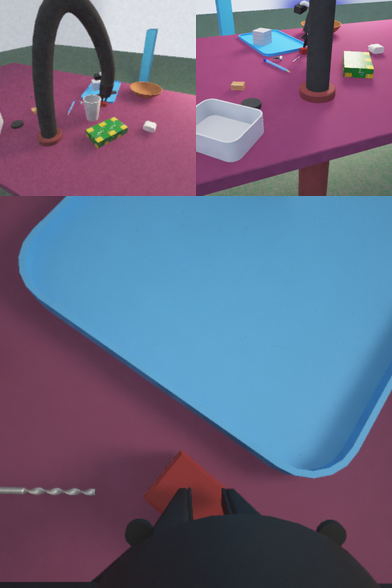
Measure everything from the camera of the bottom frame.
> Work out how far the spot at pixel 72,526 is from the camera's viewpoint. Reply in plain English.
127 millimeters.
> Guess how far the block near 187,478 is from the lens. Reply in plain English.
It's 117 millimeters away.
> Is it the spot at pixel 303,272 or the spot at pixel 111,492 that's closer to the camera? Reply in plain English.
Should be the spot at pixel 111,492.
> i need the depth for the spot at pixel 279,347
Reply in plain English.
Maybe 152 millimeters.
> In terms of depth, which comes first from the camera: the spot at pixel 256,223 or the spot at pixel 129,342? Reply in plain English.
That would be the spot at pixel 129,342.
> Straight-line distance, the spot at pixel 111,492 to the block near 187,478? Reply in plain English.
I'd say 38 millimeters.
> Please report the distance between the lens and the spot at pixel 190,381. Reply in plain English.
I'd estimate 144 millimeters.
